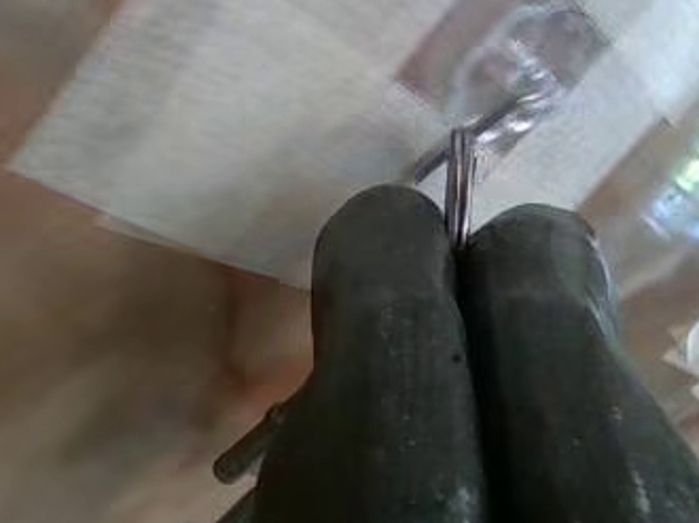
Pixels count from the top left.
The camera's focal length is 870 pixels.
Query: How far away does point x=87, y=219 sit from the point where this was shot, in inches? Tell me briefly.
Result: Relative to the camera, point x=87, y=219 sits at a depth of 4.2 inches.
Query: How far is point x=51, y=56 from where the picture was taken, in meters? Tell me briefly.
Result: The camera sees point x=51, y=56 at a depth of 0.090 meters.
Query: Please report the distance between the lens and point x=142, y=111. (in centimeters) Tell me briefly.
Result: Point x=142, y=111 has a depth from the camera of 10.0 centimeters.
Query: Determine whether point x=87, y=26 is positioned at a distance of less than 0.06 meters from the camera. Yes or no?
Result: No.
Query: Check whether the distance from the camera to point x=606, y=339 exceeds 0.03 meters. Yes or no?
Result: Yes.
